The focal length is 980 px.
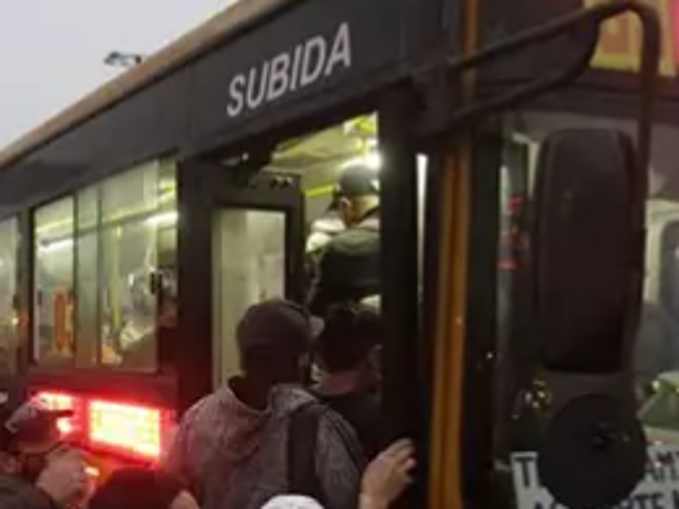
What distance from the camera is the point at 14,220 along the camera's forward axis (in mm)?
5767

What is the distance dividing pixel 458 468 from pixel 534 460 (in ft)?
0.63

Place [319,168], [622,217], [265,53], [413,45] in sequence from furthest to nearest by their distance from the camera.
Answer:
[319,168] > [265,53] > [413,45] > [622,217]

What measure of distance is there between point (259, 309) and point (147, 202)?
48.4 inches

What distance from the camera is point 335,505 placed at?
2.91m

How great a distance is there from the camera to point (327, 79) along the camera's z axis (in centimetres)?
303

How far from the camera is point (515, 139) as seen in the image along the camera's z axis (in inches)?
101

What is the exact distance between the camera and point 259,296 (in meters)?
3.93

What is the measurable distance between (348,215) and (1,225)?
9.25 ft

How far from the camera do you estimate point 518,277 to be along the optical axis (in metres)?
2.53

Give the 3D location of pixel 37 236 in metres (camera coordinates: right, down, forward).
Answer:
(-1.69, -0.11, 5.35)

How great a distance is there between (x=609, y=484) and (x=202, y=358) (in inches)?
71.0

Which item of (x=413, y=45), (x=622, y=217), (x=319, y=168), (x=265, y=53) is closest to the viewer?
(x=622, y=217)

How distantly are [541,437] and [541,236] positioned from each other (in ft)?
1.74

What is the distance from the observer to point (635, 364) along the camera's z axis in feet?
8.81

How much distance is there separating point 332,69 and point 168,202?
1.22m

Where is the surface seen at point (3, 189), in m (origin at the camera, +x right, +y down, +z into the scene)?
(-2.13, -0.42, 6.07)

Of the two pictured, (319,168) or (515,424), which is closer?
(515,424)

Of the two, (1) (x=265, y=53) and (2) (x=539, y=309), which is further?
(1) (x=265, y=53)

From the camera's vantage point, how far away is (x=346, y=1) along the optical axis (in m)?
3.03

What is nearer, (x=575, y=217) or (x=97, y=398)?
(x=575, y=217)

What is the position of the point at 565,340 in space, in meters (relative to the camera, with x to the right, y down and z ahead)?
(0.48, 0.19, 2.19)

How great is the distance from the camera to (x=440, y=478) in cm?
249
